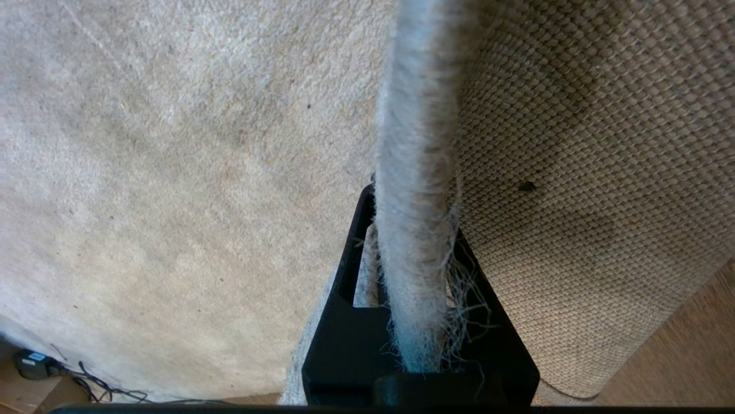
<question>Pick the farther one: the surface at x=247, y=54 or the surface at x=160, y=393.</question>
<answer>the surface at x=160, y=393</answer>
<question>I need the actual distance from the surface at x=81, y=275 to the surface at x=166, y=161, not the on-screen one. Report lengths in centimeters. Round it.</question>
<answer>36 centimeters</answer>
<question>how far is it the surface at x=518, y=143 to the surface at x=247, y=54
Report lengths in centimeters. Round it.</question>
<answer>16 centimeters</answer>
<question>Quick one: depth of the surface at x=518, y=143, in centimeters? Round it.</question>
<answer>17 centimeters</answer>
<question>If I'm looking through this camera, how far away is the surface at x=166, y=161, in centimeters? Round it.</question>
<answer>30 centimeters</answer>
<question>The surface at x=629, y=218 to the surface at x=207, y=121, how far, in centimeters? Round it.</question>
<answer>26 centimeters</answer>
<question>What's the range from the camera to the surface at x=629, y=218, in centimeters? Round it.</question>
<answer>18 centimeters</answer>
<question>How far does the surface at x=81, y=275 lie from the point of view of this shot, in centimeters? Round it.</question>
<answer>53 centimeters</answer>
